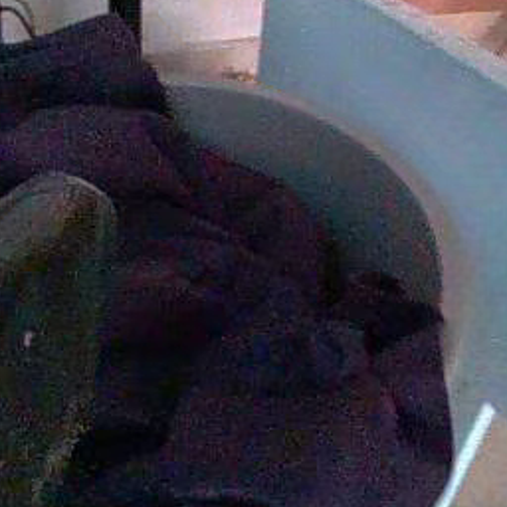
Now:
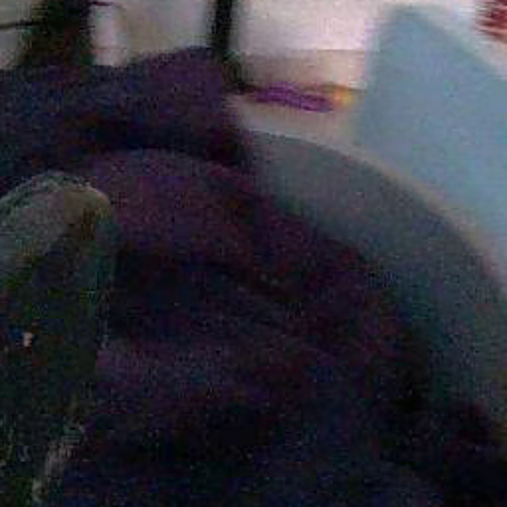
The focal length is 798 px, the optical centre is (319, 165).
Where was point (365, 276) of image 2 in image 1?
[285, 195]
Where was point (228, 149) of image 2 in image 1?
[149, 98]
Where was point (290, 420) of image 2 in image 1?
[235, 309]
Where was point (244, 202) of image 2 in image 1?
[170, 142]
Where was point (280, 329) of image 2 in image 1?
[216, 241]
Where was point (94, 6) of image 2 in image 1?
out of view
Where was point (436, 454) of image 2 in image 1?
[359, 306]
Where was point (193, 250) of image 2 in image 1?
[130, 184]
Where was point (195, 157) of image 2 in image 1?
[120, 108]
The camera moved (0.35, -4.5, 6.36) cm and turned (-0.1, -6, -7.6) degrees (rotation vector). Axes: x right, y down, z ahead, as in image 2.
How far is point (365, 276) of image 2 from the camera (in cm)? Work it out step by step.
Same point in image 1: (285, 195)
Lens distortion: small
Corrected for the turn = (285, 195) rotated by (0.1, 6, 7.6) degrees = (365, 194)
Parallax in y = 194 - 276 = -82 px
Pixels from centre = 194 - 165 = 29 px
Depth = (focal length * move down - pixels from centre * move ahead) / parallax = (798 * (-4.5) - 29 * 6.36) / (-82) = (-3591 - 184.44) / (-82) = -3775.44 / (-82) = 46.0 cm
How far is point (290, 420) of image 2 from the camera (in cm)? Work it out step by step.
Same point in image 1: (235, 309)
Lens distortion: small
Corrected for the turn = (235, 309) rotated by (0.1, 6, 7.6) degrees = (301, 300)
Parallax in y = 300 - 420 = -120 px
Pixels from centre = 300 - 165 = 135 px
Depth = (focal length * move down - pixels from centre * move ahead) / parallax = (798 * (-4.5) - 135 * 6.36) / (-120) = (-3591 - 858.6) / (-120) = -4449.6 / (-120) = 37.1 cm
